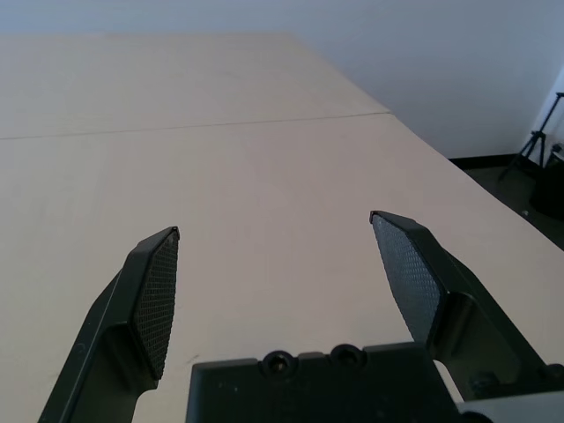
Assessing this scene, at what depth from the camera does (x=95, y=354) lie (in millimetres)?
72

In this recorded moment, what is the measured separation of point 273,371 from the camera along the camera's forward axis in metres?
0.067

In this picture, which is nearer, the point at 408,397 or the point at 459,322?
the point at 408,397

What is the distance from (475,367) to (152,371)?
0.080 m

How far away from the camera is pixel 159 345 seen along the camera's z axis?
0.315 feet

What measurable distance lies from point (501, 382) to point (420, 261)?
33 mm

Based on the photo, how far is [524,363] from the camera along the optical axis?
6.6 cm

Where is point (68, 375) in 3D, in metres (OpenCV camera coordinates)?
(-0.041, 0.032, 0.067)

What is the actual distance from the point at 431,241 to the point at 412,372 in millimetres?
49

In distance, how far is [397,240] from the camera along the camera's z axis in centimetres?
11.1

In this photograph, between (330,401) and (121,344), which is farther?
(121,344)

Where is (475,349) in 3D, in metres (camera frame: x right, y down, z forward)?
(0.047, 0.032, 0.080)

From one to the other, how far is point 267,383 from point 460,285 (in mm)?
53

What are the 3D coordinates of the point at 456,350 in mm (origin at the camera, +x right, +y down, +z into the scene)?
(46, 36, 88)

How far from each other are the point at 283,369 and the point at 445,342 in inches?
1.93

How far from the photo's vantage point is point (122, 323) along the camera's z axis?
0.258 feet

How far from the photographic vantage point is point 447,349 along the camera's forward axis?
0.090 meters

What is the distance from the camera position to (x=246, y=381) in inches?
2.42

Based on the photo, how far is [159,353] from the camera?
0.096 meters

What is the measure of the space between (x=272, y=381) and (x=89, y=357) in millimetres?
39

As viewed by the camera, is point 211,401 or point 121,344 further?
point 121,344
